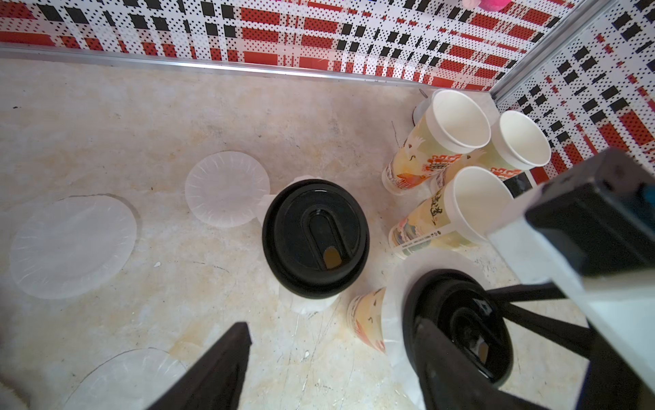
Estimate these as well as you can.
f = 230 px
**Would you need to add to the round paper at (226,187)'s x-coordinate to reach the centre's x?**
Yes.

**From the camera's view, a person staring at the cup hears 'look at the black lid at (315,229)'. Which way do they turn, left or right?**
Left.

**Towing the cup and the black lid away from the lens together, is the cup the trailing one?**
No.

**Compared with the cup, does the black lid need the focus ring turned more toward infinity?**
No.

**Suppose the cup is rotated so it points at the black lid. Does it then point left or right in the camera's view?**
Left.

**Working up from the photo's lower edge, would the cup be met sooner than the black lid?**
No.

